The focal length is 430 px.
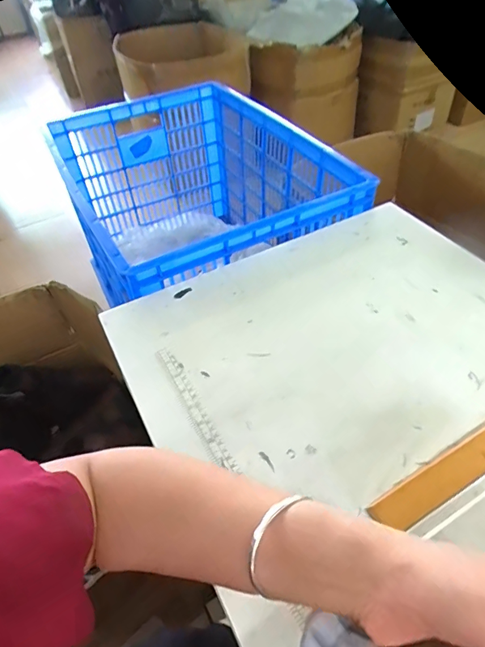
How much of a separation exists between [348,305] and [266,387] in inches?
7.09

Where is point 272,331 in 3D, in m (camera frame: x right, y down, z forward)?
(0.040, 0.010, 0.587)

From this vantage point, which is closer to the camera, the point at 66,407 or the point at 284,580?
the point at 284,580

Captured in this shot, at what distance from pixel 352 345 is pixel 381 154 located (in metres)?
0.817

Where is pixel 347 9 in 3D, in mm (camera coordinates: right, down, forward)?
(491, -1469, 2016)

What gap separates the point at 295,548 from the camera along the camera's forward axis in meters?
0.251

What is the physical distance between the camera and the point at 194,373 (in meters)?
0.553

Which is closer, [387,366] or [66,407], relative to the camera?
[387,366]

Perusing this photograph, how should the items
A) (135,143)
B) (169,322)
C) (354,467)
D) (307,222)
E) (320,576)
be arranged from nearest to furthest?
1. (320,576)
2. (354,467)
3. (169,322)
4. (307,222)
5. (135,143)

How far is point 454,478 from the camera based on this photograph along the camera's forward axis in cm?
41.3

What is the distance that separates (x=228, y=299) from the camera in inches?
25.25

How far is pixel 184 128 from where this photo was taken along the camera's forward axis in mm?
1188

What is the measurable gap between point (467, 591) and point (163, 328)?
483mm

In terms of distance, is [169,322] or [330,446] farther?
[169,322]

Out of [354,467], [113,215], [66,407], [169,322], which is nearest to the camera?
[354,467]

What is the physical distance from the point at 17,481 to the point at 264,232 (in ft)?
1.790

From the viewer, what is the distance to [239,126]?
111.2cm

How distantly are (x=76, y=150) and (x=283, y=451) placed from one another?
3.332ft

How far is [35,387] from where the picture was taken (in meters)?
1.025

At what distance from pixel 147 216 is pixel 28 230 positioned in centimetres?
139.6

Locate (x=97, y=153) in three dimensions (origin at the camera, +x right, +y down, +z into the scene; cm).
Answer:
(-38.9, -45.7, 115.8)

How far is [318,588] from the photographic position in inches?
9.71

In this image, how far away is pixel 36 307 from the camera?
1016 millimetres
